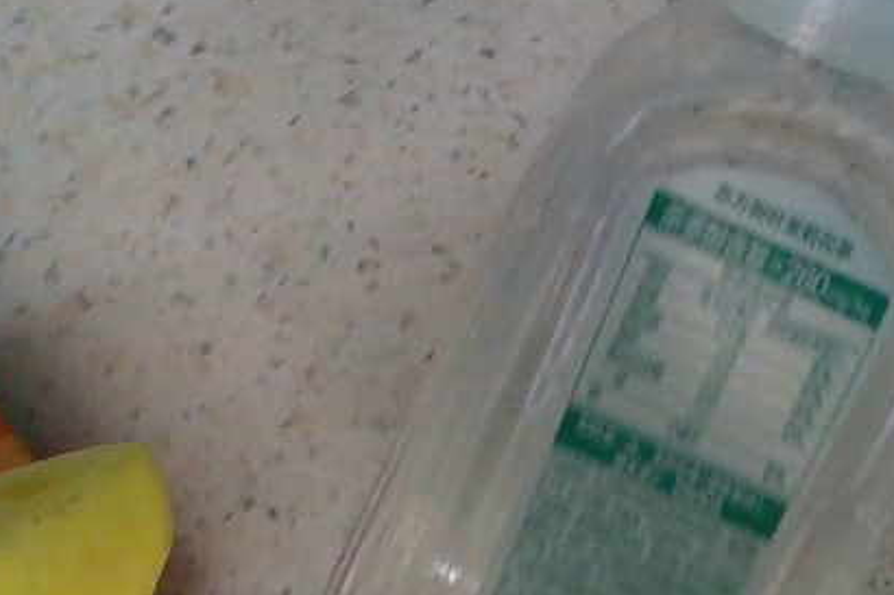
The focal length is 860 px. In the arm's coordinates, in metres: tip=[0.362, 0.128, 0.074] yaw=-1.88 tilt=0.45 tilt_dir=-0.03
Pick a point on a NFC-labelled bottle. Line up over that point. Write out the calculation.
NFC-labelled bottle: at (637, 491)
Spot straight below the gripper: (588, 485)
Gap right in the picture ≈ 0.005 m
Gap up in the picture ≈ 0.000 m
Picture right, in the arm's axes = (cos(yaw), sin(yaw)) = (cos(-1.88), sin(-1.88)) = (-0.304, -0.953)
Picture up, in the arm's axes = (-sin(yaw), cos(yaw)) = (0.953, -0.304)
Move = gap right × picture right + gap up × picture up = 0.005 × (-0.304, -0.953) + 0.000 × (0.953, -0.304) = (-0.002, -0.005) m
New position = tip + move = (0.362, 0.128) + (-0.002, -0.005) = (0.360, 0.123) m
Distance to move = √((-0.002)² + (-0.005)²) = 0.005 m
Lined up to begin with (within 0.02 m)? 0.005 < 0.02, so yes
